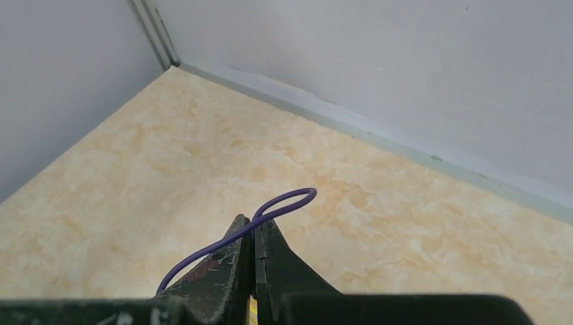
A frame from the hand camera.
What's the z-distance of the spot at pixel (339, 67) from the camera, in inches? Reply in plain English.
It's about 21.3 inches away.

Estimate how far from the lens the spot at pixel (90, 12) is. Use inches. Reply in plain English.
About 26.1 inches from the camera.

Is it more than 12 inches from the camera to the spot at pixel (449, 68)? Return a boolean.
true

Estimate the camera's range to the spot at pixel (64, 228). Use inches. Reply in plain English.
It's about 21.8 inches away.

